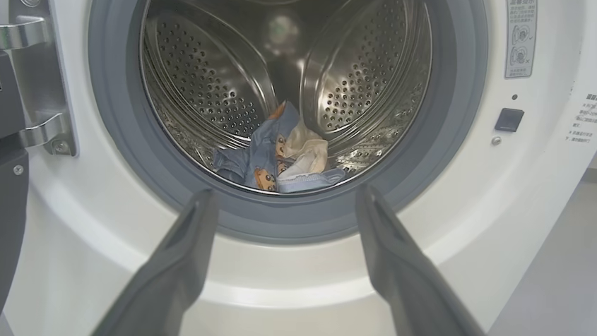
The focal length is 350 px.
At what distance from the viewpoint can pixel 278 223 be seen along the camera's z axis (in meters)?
0.367

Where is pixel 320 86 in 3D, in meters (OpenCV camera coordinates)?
(0.042, -0.151, 0.637)

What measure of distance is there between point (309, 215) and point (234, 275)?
0.359 feet

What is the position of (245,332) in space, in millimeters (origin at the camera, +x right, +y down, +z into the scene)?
(-63, 197, 414)

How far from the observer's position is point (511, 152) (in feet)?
1.103

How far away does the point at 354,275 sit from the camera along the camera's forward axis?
0.403 metres

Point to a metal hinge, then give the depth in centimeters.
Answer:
(35,68), 25.5 centimeters

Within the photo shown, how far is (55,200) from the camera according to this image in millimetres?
311

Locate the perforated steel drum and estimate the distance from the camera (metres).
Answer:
(211, 79), 0.638 metres

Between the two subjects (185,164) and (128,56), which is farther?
(185,164)

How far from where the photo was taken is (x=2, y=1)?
23.5cm

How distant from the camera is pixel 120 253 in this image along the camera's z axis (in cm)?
34.8

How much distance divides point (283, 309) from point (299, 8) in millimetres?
473

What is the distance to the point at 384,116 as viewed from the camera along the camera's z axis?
65.2cm

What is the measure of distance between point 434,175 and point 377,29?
349 mm

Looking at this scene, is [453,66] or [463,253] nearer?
[453,66]

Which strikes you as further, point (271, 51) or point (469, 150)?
point (271, 51)

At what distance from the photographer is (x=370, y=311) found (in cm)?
41.3

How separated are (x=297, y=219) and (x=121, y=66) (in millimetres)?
222
